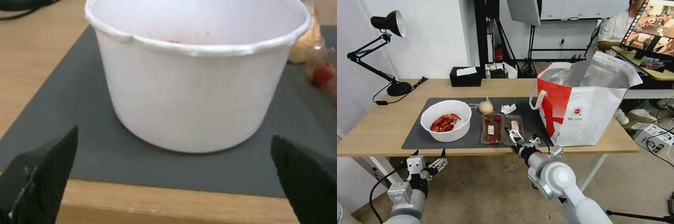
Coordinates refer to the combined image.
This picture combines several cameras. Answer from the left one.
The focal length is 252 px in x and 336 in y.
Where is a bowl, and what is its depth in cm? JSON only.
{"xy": [195, 75], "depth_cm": 19.5}
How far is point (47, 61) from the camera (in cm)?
39.8
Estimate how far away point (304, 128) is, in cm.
27.8
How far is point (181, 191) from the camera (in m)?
0.222
